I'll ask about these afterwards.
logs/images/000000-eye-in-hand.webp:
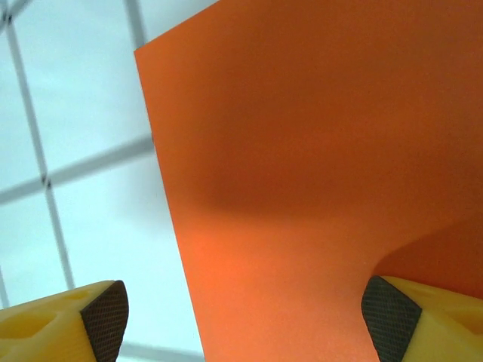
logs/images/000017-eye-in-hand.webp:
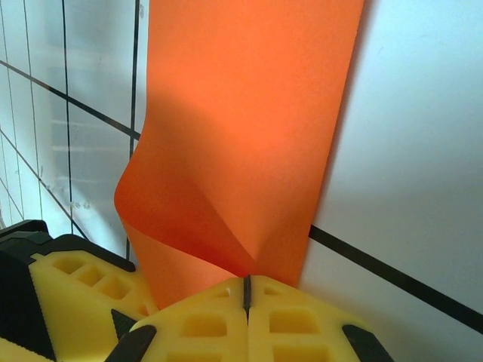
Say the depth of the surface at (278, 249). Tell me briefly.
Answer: Around 3.6 inches.
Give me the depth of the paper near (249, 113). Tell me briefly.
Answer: 3.5 inches, roughly.
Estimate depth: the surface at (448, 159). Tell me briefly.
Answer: Roughly 2.4 inches from the viewpoint.
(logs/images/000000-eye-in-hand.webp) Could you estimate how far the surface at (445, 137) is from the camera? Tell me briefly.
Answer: Depth: 2.9 inches.
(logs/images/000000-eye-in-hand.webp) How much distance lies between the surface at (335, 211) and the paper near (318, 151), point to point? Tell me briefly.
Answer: That's roughly 0.7 inches.
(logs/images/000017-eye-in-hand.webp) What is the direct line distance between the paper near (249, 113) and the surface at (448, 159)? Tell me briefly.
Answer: Roughly 2.1 inches in a straight line.
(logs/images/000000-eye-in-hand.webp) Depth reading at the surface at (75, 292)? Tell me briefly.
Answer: Close to 3.2 inches.
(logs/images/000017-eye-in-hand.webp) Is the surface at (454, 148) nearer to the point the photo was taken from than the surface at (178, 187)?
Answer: Yes.
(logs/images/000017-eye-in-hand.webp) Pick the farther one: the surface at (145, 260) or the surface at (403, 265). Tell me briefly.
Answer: My answer is the surface at (145, 260).
